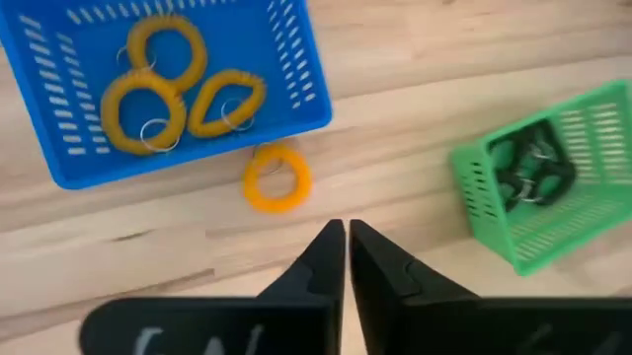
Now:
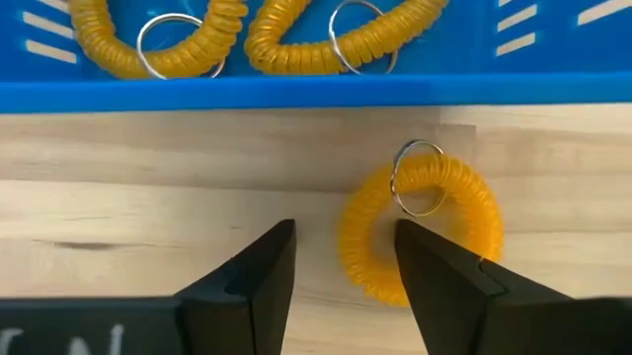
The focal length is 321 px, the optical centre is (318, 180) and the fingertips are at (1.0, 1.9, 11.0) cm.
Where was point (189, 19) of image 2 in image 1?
[163, 122]
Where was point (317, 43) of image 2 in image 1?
[218, 121]
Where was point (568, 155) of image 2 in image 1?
[336, 140]
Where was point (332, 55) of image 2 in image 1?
[226, 125]
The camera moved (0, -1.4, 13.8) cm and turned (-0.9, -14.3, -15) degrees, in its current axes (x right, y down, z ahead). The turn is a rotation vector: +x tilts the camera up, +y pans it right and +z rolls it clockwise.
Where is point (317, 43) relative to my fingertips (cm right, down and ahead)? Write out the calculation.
In image 1: (218, 121)
Lens distortion: small
Without the rotation = (218, 121) rotated by (0.9, 14.3, 15) degrees = (318, 105)
Disparity in y = 105 - 43 = 62 px
Pixels from centre = 105 - 180 = -75 px
Depth = (focal length * move down - pixels from centre * move ahead) / disparity = (321 * (-1.4) - (-75) * 13.8) / 62 = (-449.4 - (-1035)) / 62 = 585.6 / 62 = 9.4 cm
Right of the camera = (x - centre x) * depth / focal length = (317 - 318) * 9.4 / 321 = 0.0 cm
Down from the camera = (y - centre y) * depth / focal length = (43 - 180) * 9.4 / 321 = -4.0 cm
From the fingertips = (right, down, depth) - fingertips = (0.0, -4.0, 9.4) - (1.0, 1.9, 11.0) = (-1.0, -5.9, -1.6) cm
Between the fingers? no
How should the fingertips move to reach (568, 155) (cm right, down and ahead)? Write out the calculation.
In image 1: (336, 140)
Lens distortion: small
Without the rotation = (336, 140) rotated by (0.9, 14.3, 15) degrees = (430, 150)
Disparity in x = 430 - 568 = -138 px
Pixels from centre = 430 - 318 = 112 px
Depth = (focal length * move right - pixels from centre * move ahead) / disparity = (321 * 0 - 112 * 13.8) / (-138) = (0 - 1545.6) / (-138) = -1545.6 / (-138) = 11.2 cm
Right of the camera = (x - centre x) * depth / focal length = (568 - 318) * 11.2 / 321 = 8.7 cm
Down from the camera = (y - centre y) * depth / focal length = (155 - 180) * 11.2 / 321 = -0.9 cm
From the fingertips = (right, down, depth) - fingertips = (8.7, -0.9, 11.2) - (1.0, 1.9, 11.0) = (7.7, -2.8, 0.2) cm
Between the fingers? no
